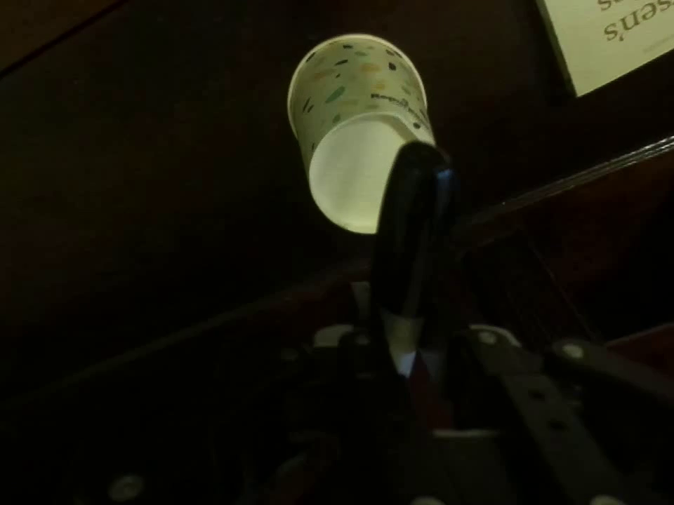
The pen @ (413, 234) has a depth from the camera of 14.2 cm.
Looking through the camera, the upturned cup @ (356, 146) is about 23.9 cm away.
The photo places the spot at pixel (126, 74) at a depth of 31.9 cm.
From the lens, the spot at pixel (30, 166) is about 34.8 cm away.
